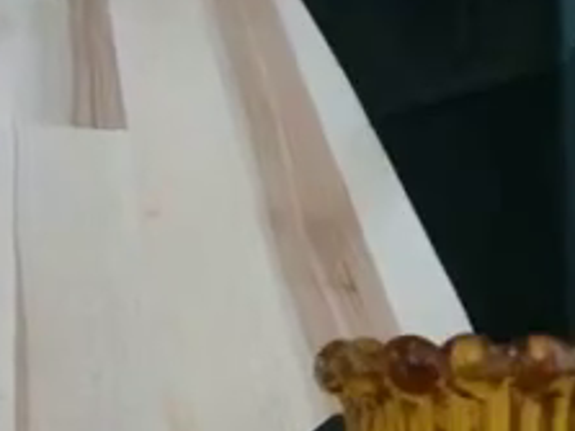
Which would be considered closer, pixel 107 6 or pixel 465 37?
pixel 465 37

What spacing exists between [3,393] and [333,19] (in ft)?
0.74

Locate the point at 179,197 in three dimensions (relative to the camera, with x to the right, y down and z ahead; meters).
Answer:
(-0.046, -0.007, 0.381)

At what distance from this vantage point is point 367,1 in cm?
9.4

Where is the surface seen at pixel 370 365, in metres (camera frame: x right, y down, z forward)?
(0.009, 0.016, 0.089)

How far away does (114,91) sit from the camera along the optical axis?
436 mm

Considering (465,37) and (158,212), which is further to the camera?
(158,212)

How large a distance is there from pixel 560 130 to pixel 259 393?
0.762ft

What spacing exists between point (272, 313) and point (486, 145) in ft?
0.82

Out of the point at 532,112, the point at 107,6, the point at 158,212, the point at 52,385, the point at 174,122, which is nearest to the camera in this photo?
the point at 532,112

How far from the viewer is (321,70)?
0.50m

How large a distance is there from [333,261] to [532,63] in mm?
284

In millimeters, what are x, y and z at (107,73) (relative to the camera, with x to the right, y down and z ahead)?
(-88, -69, 446)

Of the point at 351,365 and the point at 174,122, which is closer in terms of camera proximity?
the point at 351,365

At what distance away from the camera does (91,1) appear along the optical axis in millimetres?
503

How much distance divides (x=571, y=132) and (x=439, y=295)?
0.28m

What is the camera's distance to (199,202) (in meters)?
0.38

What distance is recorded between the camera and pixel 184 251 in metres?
0.35

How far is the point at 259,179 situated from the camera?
40.4cm

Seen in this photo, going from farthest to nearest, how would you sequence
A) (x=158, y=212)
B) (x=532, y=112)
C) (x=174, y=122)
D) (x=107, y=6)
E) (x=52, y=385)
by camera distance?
1. (x=107, y=6)
2. (x=174, y=122)
3. (x=158, y=212)
4. (x=52, y=385)
5. (x=532, y=112)

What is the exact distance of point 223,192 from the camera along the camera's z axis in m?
0.39

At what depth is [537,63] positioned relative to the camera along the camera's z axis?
8.5 centimetres

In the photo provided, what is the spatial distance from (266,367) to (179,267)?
60mm
